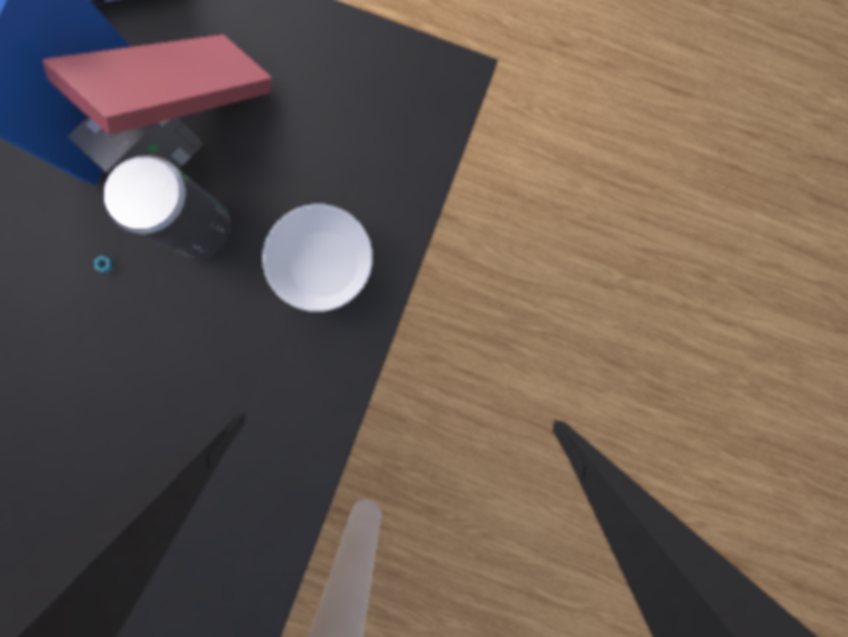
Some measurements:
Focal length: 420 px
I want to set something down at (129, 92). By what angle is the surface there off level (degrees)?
36
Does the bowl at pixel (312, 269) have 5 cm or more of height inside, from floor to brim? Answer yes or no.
No
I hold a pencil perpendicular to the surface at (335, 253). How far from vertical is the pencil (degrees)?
0
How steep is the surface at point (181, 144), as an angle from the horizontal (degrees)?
90
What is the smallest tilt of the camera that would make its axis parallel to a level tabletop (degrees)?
85
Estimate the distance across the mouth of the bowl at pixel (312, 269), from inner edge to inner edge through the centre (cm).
11
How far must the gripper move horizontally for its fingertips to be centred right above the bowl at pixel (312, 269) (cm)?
15
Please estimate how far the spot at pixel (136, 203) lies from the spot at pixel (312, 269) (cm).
18
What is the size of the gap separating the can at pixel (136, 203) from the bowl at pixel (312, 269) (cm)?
6
